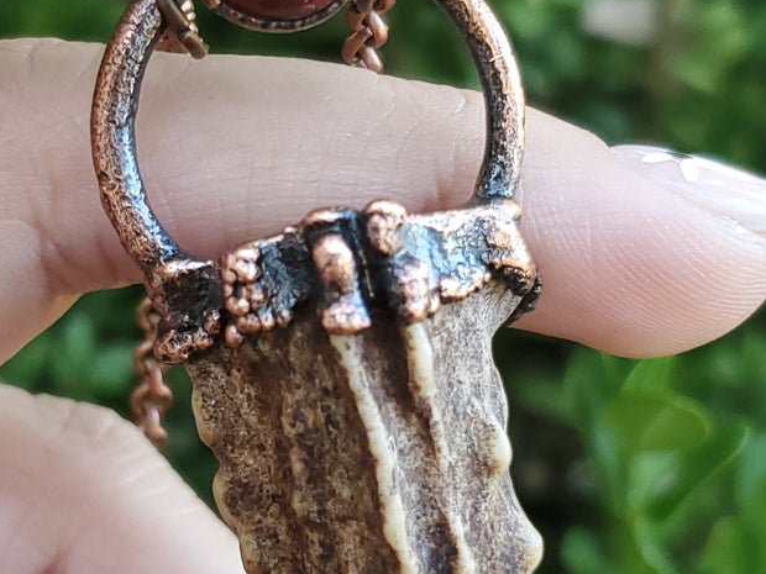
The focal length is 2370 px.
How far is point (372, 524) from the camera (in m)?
0.140
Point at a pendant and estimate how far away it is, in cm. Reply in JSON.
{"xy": [361, 416], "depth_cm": 13.9}
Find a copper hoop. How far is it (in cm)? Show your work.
Location: (142, 47)
Edge pixels: (93, 143), (514, 58)
Size in pixels = √((514 − 93)² + (143 − 58)²) = 429 px
True size ≈ 2.7 cm
Depth = focal length × true size / size in pixels = 2370 × 2.7 / 429 = 14.9 cm
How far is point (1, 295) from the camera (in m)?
0.166
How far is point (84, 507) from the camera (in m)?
0.185
